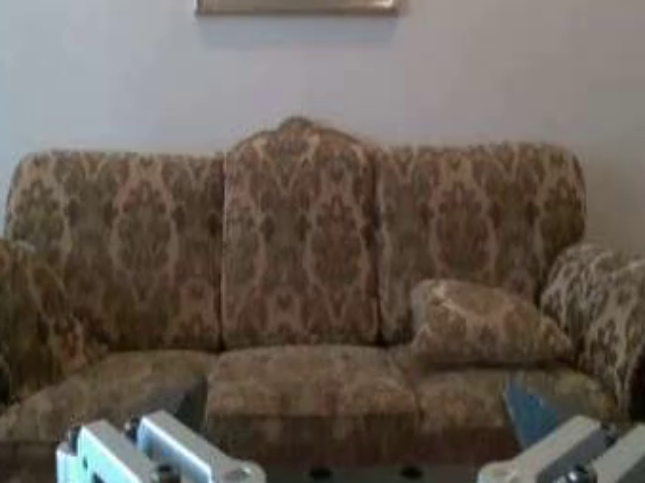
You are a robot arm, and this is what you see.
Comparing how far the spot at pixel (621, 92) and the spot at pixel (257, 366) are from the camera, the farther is the spot at pixel (621, 92).
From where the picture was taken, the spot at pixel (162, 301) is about 2.09 m away.
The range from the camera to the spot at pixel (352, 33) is 2.46 m.
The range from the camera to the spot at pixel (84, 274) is 2.08 m.
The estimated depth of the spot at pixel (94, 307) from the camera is 2.06 m.
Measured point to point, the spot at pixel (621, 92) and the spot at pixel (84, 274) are 2.13 m apart.
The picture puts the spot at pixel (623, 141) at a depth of 2.51 m.
